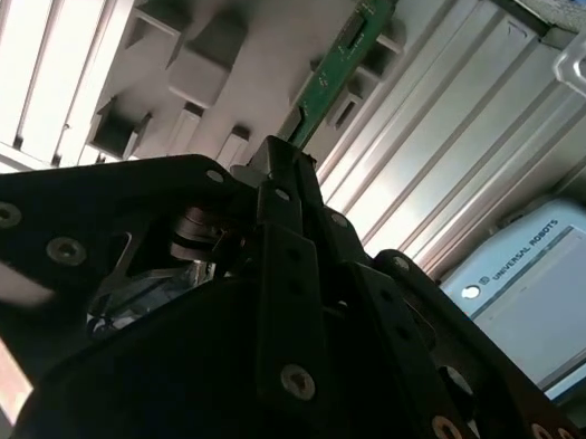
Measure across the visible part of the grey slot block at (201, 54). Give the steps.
True size ≈ 2.8 cm
Edge pixels: (184, 46), (231, 69)
Size in pixels = sqrt((231 - 184)^2 + (69 - 46)^2) = 52 px
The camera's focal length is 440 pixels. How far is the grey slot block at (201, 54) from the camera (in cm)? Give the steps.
Distance from the camera = focal length * true size / size in pixels = 440 * 2.8 / 52 = 23.7 cm
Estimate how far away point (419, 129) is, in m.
0.399
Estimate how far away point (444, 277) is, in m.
0.462
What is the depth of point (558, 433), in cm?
8.6
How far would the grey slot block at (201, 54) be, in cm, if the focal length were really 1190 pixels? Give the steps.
Distance from the camera = focal length * true size / size in pixels = 1190 * 2.8 / 52 = 64.1 cm
